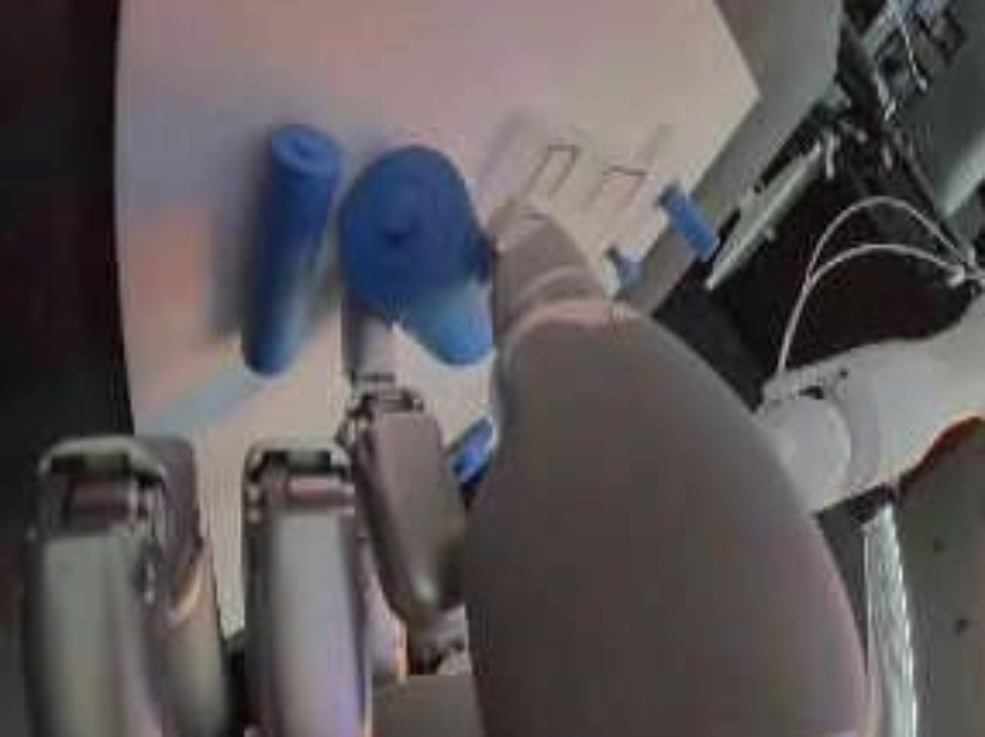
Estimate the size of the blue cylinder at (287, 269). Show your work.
Physical size ~ 4.7 cm
Opposite edges: (275, 372), (306, 126)
Size in the image = sqrt((306 - 275)**2 + (372 - 126)**2) = 248 px
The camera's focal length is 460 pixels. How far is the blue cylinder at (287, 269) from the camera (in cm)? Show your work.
Depth = focal length * physical size / size in the image = 460 * 4.7 / 248 = 8.7 cm
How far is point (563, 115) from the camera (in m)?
0.148
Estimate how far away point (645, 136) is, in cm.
20.6
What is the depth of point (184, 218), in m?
0.078
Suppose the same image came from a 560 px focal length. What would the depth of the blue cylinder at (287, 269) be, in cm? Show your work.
Depth = focal length * physical size / size in the image = 560 * 4.7 / 248 = 10.6 cm
